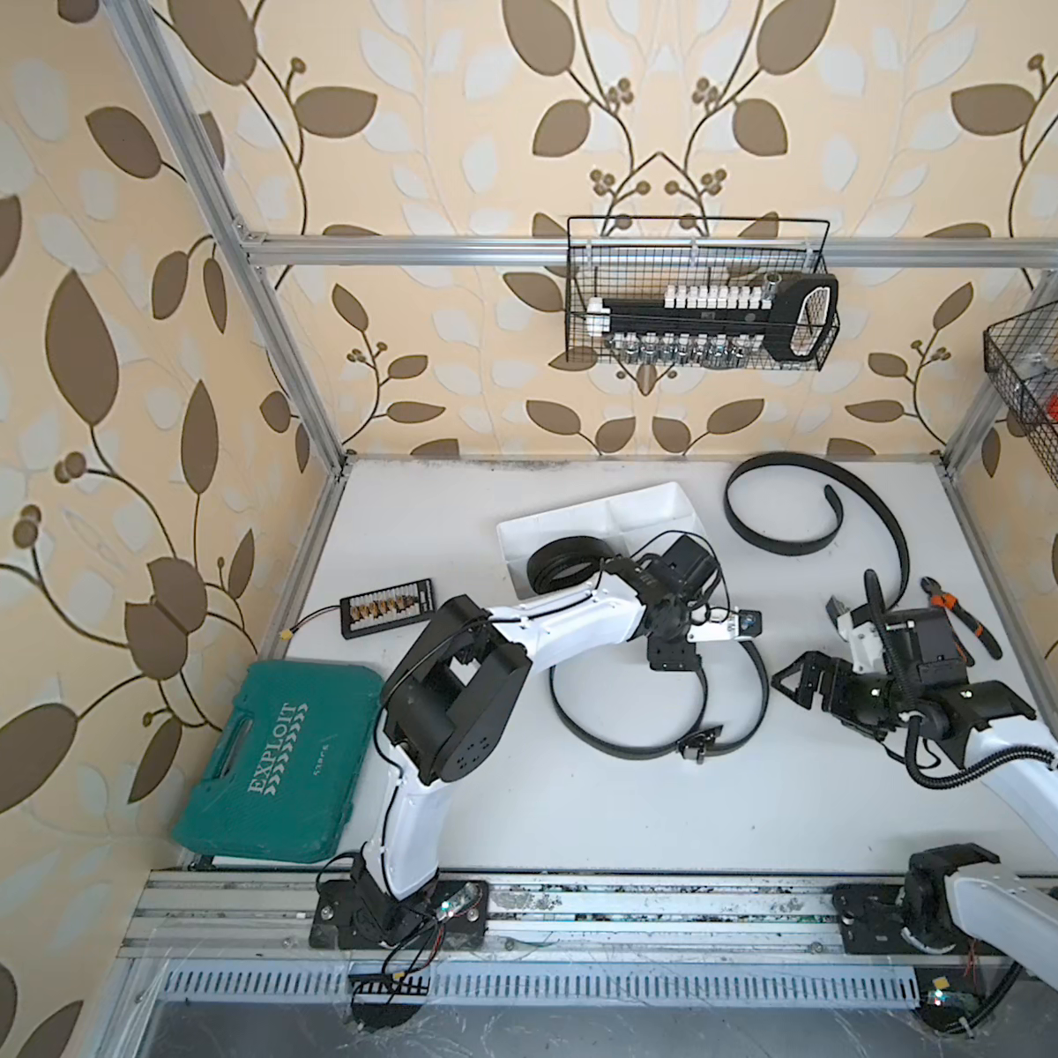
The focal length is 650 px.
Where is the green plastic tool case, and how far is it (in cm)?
(290, 795), 80.3 cm
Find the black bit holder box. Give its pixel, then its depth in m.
(410, 604), 1.015 m
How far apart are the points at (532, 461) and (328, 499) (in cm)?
39.5
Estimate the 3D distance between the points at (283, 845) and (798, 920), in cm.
61.2
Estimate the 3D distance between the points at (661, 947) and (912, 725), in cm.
39.9
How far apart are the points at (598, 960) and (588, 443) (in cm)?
82.3
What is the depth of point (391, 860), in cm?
61.4
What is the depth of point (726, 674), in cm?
96.9
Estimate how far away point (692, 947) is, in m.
0.747
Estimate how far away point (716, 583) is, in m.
0.775
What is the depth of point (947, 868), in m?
0.652
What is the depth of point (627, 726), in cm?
90.5
